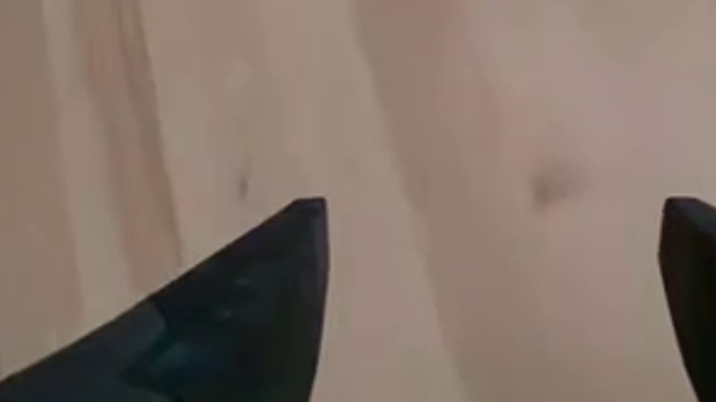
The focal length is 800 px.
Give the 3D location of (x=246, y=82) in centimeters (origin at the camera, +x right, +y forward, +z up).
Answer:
(-4.8, 34.4, 5.2)

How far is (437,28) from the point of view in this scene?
0.33m

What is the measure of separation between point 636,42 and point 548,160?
0.06 m

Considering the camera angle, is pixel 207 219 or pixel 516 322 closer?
pixel 516 322

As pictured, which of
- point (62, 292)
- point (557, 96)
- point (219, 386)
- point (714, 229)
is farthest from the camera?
point (62, 292)

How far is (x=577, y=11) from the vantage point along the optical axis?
0.31m

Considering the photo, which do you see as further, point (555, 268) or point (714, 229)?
point (555, 268)

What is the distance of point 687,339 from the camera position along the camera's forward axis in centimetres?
9.8

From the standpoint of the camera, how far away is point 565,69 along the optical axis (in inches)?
12.17

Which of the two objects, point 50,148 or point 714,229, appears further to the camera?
point 50,148

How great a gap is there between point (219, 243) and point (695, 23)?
0.691ft

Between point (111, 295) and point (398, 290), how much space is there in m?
0.12

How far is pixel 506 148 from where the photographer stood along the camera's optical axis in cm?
30.9

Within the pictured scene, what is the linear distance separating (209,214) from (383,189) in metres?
0.07

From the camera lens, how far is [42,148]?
1.192 ft

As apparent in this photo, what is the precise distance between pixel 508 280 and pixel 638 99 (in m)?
0.09

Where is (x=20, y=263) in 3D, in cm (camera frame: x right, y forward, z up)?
(-14.1, 35.3, -2.5)

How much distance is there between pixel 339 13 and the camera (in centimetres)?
34.0

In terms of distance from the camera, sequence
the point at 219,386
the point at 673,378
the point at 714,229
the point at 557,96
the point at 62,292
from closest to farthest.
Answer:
the point at 219,386 → the point at 714,229 → the point at 673,378 → the point at 557,96 → the point at 62,292

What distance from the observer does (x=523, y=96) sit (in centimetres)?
31.1

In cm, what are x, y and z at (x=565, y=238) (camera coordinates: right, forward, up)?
(7.8, 29.6, -1.4)

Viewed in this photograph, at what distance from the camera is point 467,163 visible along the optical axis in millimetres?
311

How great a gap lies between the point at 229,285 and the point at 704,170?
0.25 m
